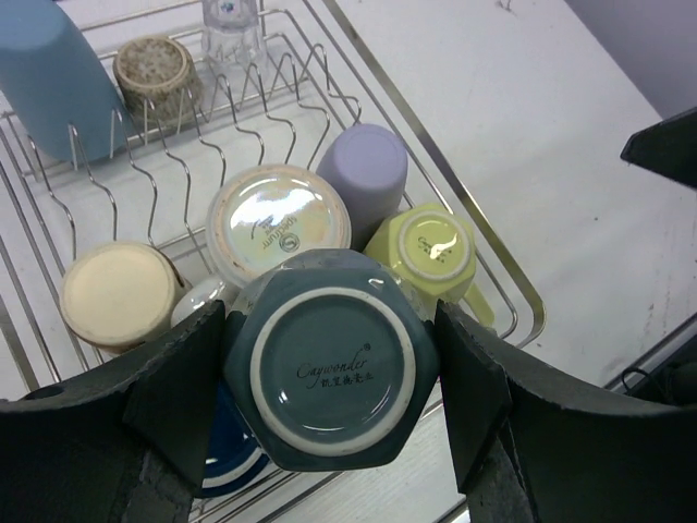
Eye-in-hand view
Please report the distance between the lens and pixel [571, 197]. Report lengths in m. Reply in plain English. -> Looking through the camera, pixel [571, 197] is about 0.479 meters away.
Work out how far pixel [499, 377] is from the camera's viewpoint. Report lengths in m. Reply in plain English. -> From the lens, pixel [499, 377] is about 0.085 meters away.
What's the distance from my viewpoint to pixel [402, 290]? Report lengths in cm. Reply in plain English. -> The z-distance from the camera to pixel [402, 290] is 13.1 centimeters.
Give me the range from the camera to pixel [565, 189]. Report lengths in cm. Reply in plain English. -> The distance between the lens and pixel [565, 189] is 48.1 centimeters.
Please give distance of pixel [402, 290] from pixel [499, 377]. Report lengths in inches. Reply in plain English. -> Measured in 3D, the distance from pixel [402, 290] to pixel [499, 377] is 2.0 inches.
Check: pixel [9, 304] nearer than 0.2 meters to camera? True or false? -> false
